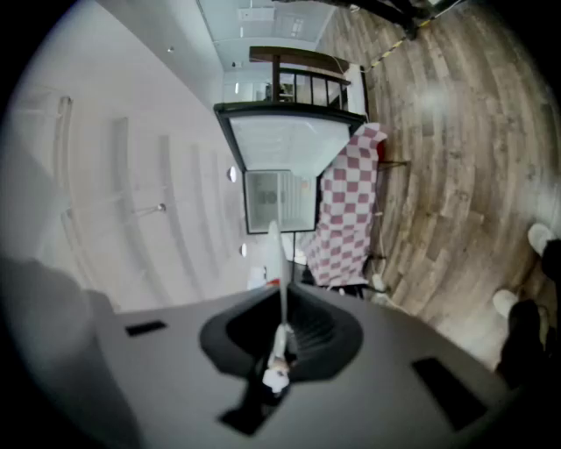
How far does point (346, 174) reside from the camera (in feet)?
2.134

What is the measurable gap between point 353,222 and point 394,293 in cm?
86.9

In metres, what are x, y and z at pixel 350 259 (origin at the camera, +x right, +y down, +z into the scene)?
(0.475, 0.261, 0.852)

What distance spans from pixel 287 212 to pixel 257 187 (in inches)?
11.62

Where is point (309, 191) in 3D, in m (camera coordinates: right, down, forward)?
(0.177, -0.198, 0.836)

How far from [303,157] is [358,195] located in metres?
0.403

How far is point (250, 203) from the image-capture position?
78.6 cm

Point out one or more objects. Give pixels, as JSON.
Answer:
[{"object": "plate", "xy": [279, 273]}]

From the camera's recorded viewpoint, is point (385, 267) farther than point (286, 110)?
Yes

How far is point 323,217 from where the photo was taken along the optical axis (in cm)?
76.9

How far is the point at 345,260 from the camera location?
852mm

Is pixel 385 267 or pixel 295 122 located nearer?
pixel 295 122

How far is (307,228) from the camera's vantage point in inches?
33.02

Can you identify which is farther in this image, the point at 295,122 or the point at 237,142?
the point at 237,142

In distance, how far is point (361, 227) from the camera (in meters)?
0.765

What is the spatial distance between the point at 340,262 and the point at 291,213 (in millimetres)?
504

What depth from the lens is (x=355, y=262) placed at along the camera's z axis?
2.865 ft

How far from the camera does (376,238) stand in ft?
3.741
